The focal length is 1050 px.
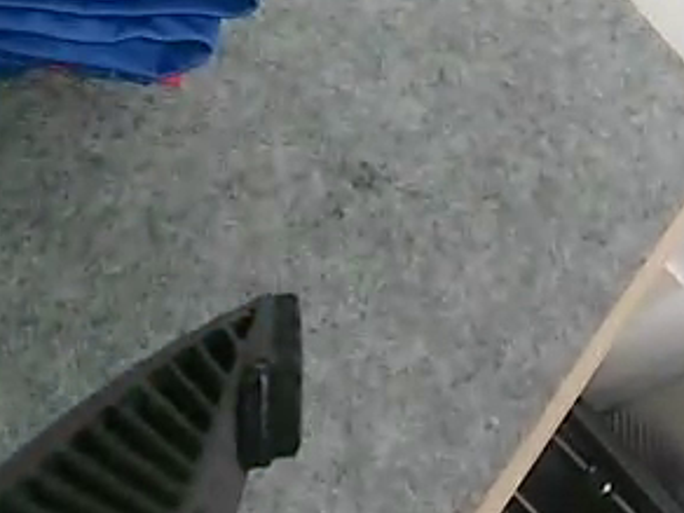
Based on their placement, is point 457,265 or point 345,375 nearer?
point 345,375

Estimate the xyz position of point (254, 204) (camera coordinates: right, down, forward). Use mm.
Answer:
(-29, -17, 349)

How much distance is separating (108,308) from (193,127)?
7.1cm

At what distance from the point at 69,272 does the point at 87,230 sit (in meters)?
0.015

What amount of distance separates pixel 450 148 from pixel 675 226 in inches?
4.47

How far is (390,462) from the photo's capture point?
0.339 meters

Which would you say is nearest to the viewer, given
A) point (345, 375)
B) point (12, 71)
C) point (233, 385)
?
point (233, 385)

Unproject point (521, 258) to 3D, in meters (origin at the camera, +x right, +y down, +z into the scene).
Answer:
(0.068, 0.001, 0.398)

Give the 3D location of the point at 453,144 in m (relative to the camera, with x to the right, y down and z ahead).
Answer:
(0.043, -0.043, 0.403)

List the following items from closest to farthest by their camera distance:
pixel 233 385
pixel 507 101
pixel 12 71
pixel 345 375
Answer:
pixel 233 385 < pixel 12 71 < pixel 345 375 < pixel 507 101

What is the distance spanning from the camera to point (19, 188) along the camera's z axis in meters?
0.312

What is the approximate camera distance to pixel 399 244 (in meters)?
0.372

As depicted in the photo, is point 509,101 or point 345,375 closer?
point 345,375

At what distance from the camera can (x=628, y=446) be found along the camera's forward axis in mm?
1097

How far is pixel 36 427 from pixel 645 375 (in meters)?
0.800

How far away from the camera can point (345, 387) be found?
0.341m

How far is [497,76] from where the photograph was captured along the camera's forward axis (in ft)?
1.408

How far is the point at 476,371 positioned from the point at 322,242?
0.070 metres

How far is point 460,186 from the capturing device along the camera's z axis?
0.396 metres

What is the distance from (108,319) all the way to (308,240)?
0.075m

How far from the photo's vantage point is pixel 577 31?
465mm

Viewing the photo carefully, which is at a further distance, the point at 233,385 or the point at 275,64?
the point at 275,64

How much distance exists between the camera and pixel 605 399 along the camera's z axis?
1.062m
